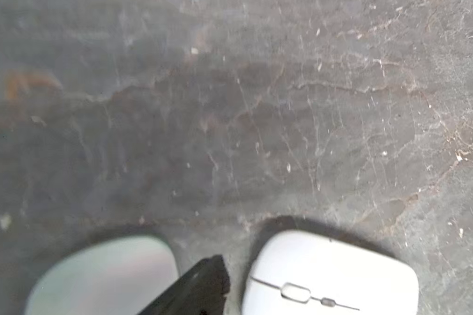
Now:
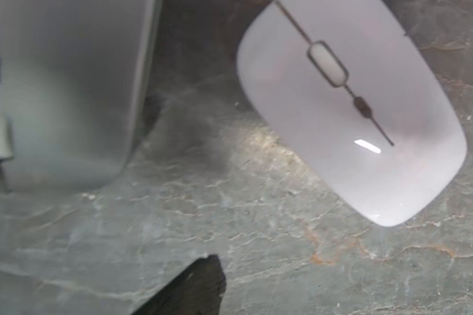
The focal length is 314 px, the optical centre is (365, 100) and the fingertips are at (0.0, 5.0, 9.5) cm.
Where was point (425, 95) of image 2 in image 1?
[363, 262]
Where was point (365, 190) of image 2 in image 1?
out of view
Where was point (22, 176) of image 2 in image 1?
out of view
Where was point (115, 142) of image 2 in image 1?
out of view
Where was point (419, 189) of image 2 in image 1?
out of view
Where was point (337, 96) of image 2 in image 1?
[310, 307]
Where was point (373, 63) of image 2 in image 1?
[321, 271]
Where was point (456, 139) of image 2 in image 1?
[400, 270]
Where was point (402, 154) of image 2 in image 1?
[369, 309]
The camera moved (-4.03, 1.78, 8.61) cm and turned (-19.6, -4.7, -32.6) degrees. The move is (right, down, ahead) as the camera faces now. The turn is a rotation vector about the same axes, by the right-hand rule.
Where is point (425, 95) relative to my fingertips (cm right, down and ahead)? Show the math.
Match in image 1: (363, 262)
Lens distortion: small
With the camera's turn undone = (363, 262) rotated by (19.6, 4.7, 32.6) degrees = (337, 130)
Parallax in x = 337 - 425 = -88 px
Pixels from centre = 337 - 365 = -28 px
Depth = (focal length * move right - pixels from centre * move ahead) / parallax = (314 * (-4.03) - (-28) * 8.61) / (-88) = (-1265.42 - (-241.08)) / (-88) = -1024.34 / (-88) = 11.6 cm
Right of the camera = (x - centre x) * depth / focal length = (425 - 365) * 11.6 / 314 = 2.2 cm
Down from the camera = (y - centre y) * depth / focal length = (95 - 100) * 11.6 / 314 = -0.2 cm
From the fingertips = (right, down, depth) - fingertips = (2.2, -0.2, 11.6) - (0.0, 5.0, 9.5) = (2.2, -5.2, 2.1) cm
Is that point where the fingertips would close? no
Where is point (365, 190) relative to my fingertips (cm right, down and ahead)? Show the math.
Match in image 1: out of view, so can't triangulate
Estimated depth: about 12.7 cm
Right of the camera: about 0.0 cm
Down from the camera: about 3.4 cm
From the fingertips = (right, down, depth) - fingertips = (0.0, 3.4, 12.7) - (0.0, 5.0, 9.5) = (0.0, -1.6, 3.2) cm
Is that point where the fingertips would close? no
